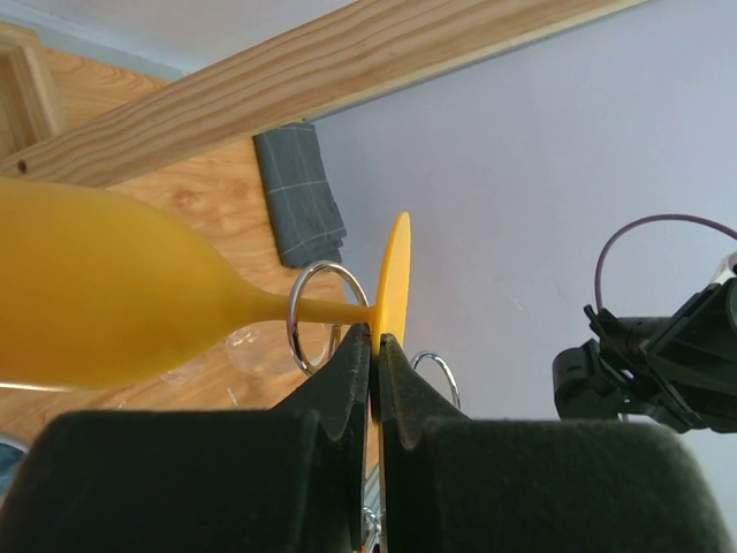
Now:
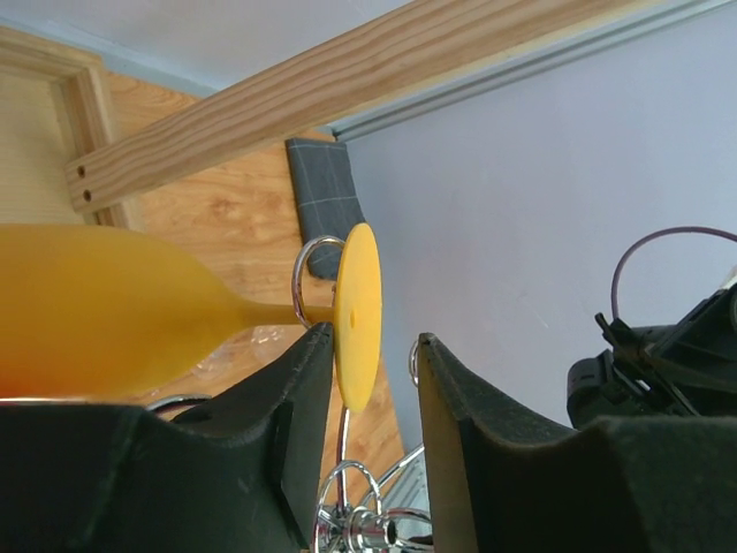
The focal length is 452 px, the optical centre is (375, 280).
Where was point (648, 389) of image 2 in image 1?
[632, 378]
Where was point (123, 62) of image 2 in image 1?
[64, 37]
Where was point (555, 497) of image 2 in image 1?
on the gripper
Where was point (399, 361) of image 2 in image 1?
hidden
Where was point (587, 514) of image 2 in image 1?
on the gripper
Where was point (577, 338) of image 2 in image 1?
[554, 322]
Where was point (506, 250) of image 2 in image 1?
[480, 234]
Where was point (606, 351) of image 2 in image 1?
[591, 341]
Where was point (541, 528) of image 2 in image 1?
on the gripper
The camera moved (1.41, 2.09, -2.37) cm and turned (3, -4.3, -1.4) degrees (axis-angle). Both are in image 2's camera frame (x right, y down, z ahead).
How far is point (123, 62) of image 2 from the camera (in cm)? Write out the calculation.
Same point in image 1: (64, 37)
Lens distortion: small
Corrected for the turn = (64, 37) rotated by (-3, 4.3, 1.4) degrees = (124, 70)
Parallax in y = 70 − 62 = 8 px, too small to triangulate
Depth ≈ 51.2 cm
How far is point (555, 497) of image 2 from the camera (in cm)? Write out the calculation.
Same point in image 1: it moves with the camera, so can't triangulate
Depth ≈ 4.3 cm
